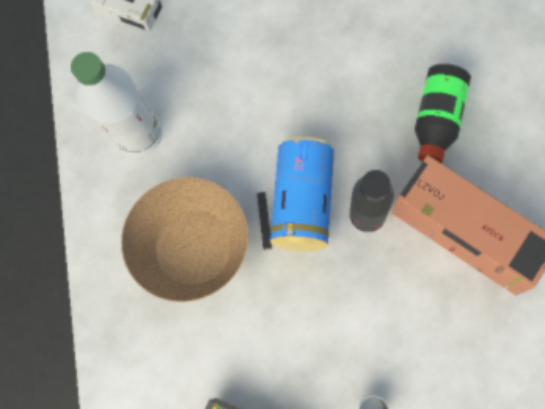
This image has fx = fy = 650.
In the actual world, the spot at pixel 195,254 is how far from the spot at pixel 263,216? 9.1 cm
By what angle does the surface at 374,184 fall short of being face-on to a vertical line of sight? 0°
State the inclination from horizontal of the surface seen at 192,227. 0°
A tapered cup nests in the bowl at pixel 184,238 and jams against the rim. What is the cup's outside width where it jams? 13.8 cm
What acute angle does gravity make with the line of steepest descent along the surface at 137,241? 27°
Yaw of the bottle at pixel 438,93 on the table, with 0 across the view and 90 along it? 75°
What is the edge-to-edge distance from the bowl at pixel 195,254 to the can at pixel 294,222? 2.6 cm
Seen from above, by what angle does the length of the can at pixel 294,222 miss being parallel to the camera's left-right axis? 85°
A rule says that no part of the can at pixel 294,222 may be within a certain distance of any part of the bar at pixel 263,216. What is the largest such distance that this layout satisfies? 1.0 cm
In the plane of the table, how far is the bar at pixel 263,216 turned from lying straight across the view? 84°
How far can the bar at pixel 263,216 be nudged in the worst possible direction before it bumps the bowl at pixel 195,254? 2.9 cm
